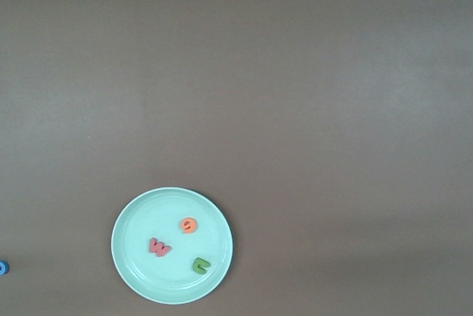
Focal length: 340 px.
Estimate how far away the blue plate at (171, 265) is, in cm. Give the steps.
True size: about 19.8 cm
Edges: (111, 245), (232, 245)
Size in pixels = 232 - 111 = 121 px
Distance = focal length * true size / size in pixels = 340 * 19.8 / 121 = 55.6 cm
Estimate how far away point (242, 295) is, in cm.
59.4
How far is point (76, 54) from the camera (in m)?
0.53
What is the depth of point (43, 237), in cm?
58.0
